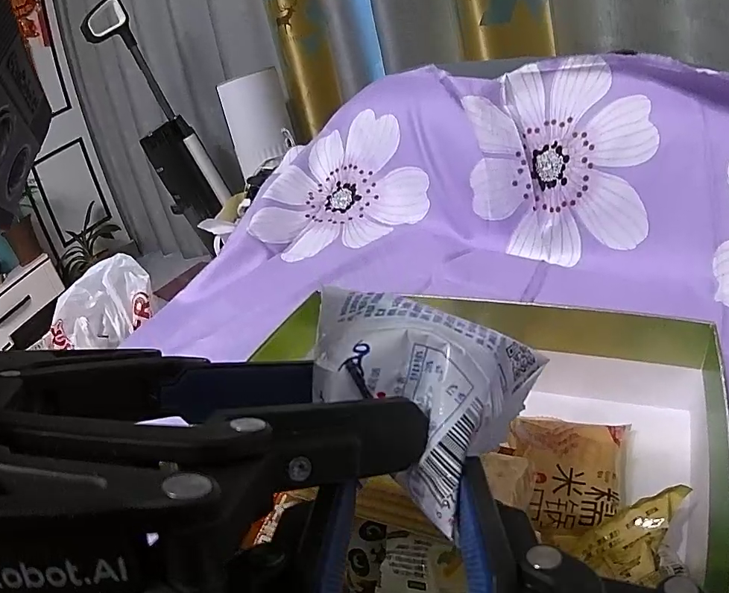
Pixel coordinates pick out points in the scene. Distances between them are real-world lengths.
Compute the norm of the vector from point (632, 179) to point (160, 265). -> 207 cm
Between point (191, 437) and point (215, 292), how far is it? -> 49 cm
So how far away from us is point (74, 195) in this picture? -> 200 cm
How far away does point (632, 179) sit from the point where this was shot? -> 38 cm
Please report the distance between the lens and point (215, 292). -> 53 cm
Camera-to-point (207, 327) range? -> 46 cm
